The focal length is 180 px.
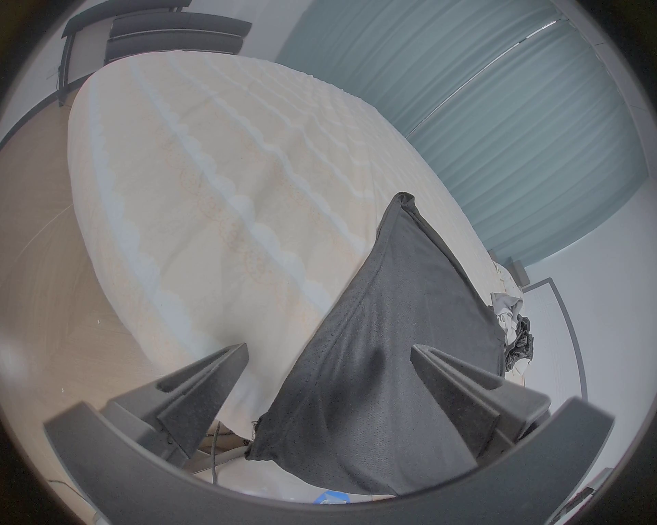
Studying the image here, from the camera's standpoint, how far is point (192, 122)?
12.0cm

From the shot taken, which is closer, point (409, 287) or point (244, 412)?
point (244, 412)

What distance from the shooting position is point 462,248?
492 mm

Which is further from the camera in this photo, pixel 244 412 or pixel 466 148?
pixel 466 148

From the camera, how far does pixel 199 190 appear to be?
106mm

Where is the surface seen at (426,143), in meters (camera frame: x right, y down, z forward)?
(0.820, -0.981, 1.179)

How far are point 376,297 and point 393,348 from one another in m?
0.05

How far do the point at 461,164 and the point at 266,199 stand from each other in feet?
5.55

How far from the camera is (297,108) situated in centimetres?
25.3

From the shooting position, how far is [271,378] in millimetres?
89

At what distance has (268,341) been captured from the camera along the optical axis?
97 millimetres

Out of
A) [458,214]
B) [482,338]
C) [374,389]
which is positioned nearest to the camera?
[374,389]

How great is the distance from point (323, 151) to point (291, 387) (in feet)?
0.87

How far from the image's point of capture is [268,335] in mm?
98

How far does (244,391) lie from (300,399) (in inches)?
1.27

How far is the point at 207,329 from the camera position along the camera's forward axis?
82 millimetres

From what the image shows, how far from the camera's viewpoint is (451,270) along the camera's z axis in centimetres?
31.5

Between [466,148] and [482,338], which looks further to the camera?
[466,148]

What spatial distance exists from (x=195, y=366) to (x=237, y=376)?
26mm

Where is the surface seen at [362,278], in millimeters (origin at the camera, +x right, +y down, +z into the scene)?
(31, 14, 154)

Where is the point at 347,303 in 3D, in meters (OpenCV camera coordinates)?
(0.016, 0.032, 0.137)

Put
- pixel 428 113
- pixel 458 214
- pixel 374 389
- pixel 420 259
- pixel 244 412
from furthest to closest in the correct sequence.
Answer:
pixel 428 113
pixel 458 214
pixel 420 259
pixel 374 389
pixel 244 412

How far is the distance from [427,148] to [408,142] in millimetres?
448
